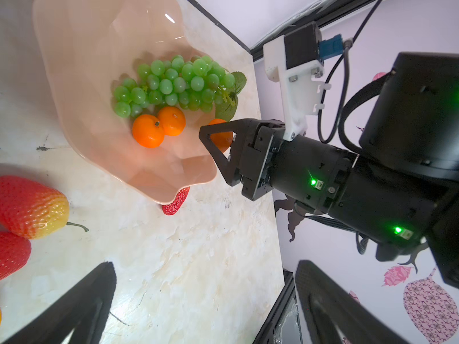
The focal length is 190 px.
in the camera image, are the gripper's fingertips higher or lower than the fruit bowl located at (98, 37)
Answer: Lower
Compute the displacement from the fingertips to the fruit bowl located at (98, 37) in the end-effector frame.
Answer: 4.6 inches left; 4.3 inches up; 7.5 inches forward
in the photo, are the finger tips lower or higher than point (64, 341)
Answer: Higher
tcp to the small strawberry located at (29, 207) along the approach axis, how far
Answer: 2.3 inches
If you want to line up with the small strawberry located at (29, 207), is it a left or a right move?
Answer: Left
